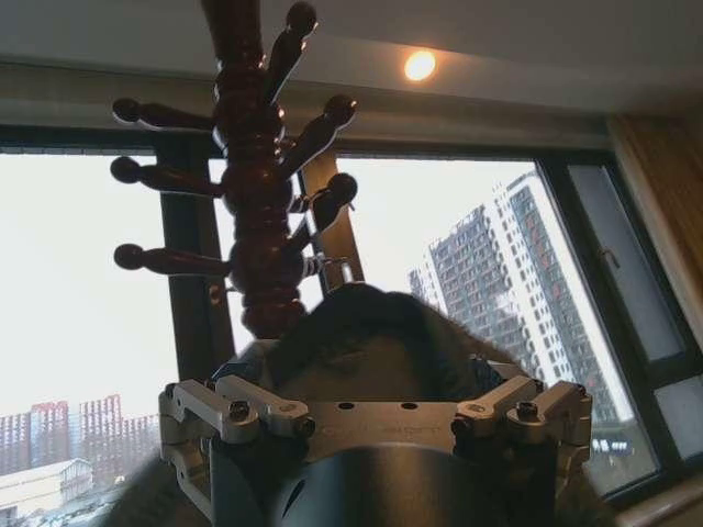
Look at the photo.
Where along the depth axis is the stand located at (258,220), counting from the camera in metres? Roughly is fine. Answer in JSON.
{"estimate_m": 0.5}
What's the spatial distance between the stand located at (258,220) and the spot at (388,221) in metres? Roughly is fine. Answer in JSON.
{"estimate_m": 1.6}
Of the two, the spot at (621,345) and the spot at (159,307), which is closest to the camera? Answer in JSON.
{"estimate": "spot at (159,307)"}
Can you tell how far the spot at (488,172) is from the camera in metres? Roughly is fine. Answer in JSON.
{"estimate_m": 2.4}
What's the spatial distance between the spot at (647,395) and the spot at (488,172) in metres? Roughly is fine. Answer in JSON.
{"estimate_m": 1.4}
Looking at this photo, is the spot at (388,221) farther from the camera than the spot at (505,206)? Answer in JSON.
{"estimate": false}
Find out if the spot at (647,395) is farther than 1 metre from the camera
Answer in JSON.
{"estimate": true}
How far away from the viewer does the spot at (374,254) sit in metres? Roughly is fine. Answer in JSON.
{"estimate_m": 1.9}
